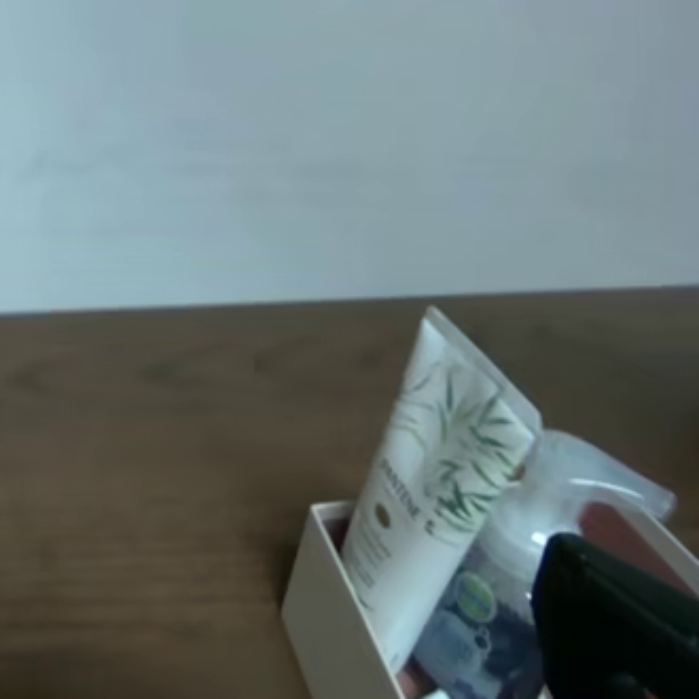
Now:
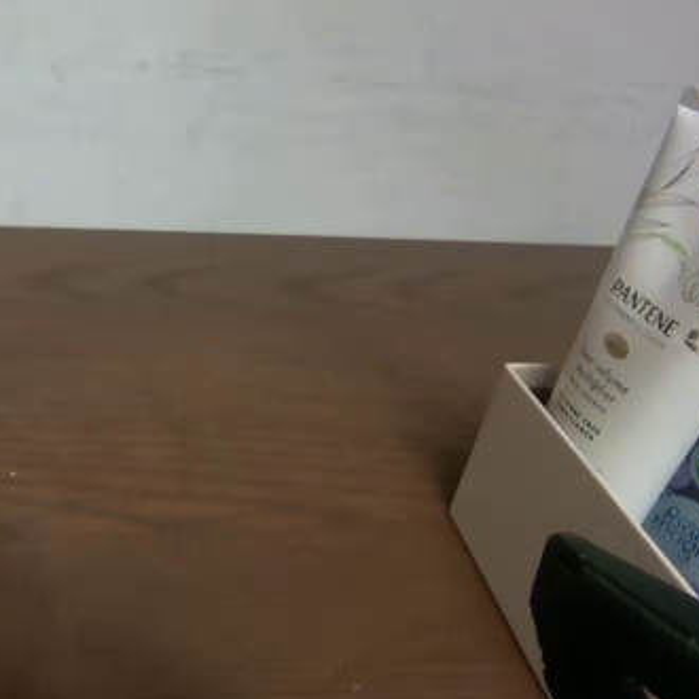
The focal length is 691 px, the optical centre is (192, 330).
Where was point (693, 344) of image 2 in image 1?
[430, 530]
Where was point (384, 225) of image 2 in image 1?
[244, 291]
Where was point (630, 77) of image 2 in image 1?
[452, 154]
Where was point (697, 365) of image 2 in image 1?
[435, 545]
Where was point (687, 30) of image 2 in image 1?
[497, 114]
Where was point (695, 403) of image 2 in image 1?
[438, 569]
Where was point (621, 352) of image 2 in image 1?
[385, 523]
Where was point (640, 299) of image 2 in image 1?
[398, 481]
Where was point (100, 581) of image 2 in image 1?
out of view
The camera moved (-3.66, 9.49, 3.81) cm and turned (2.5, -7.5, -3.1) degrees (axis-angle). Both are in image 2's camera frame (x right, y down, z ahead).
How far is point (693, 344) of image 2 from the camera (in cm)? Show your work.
Same point in image 1: (430, 530)
Lens distortion: too large to triangulate
Depth by eye ≈ 22.5 cm
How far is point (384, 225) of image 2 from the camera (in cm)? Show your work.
Same point in image 1: (244, 291)
Lens distortion: small
Corrected for the turn = (244, 291) rotated by (-2.5, 7.5, 3.1) degrees = (337, 326)
Disparity in y = 326 - 225 = 101 px
Pixels from centre = 326 - 330 = -4 px
Depth = (focal length * move down - pixels from centre * move ahead) / disparity = (691 * 9.49 - (-4) * 3.81) / 101 = (6557.59 - (-15.24)) / 101 = 6572.83 / 101 = 65.1 cm
